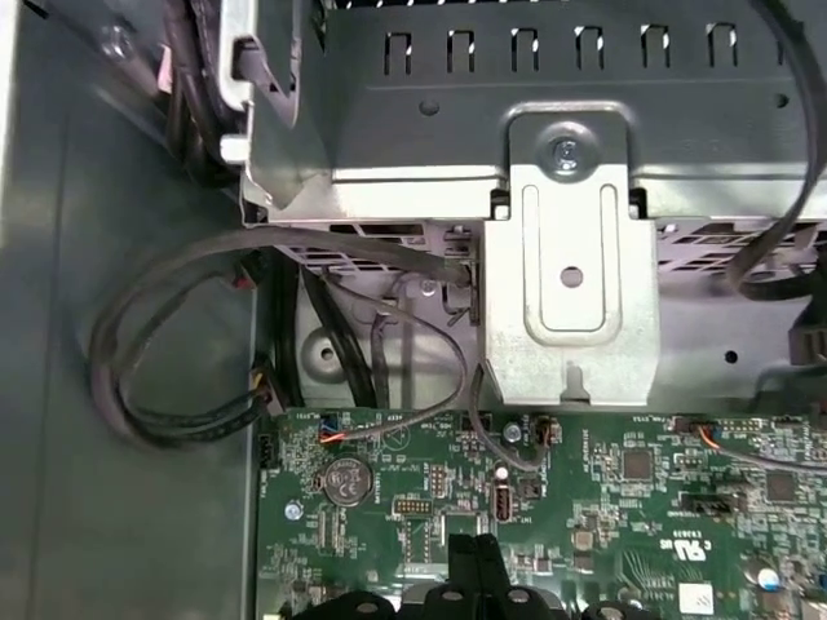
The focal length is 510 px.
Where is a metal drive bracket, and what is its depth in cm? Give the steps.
Position in the image: (570, 264)
Edges: (571, 113), (571, 398)
Size in the image = 398 − 113 = 285 px
Physical size ≈ 7.9 cm
Depth = focal length × physical size ÷ size in the image = 510 × 7.9 ÷ 285 = 14.1 cm
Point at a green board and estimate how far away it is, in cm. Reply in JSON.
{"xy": [636, 516], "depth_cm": 21.7}
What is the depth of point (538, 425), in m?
0.22
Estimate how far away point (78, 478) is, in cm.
12.5
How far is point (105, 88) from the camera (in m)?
0.13
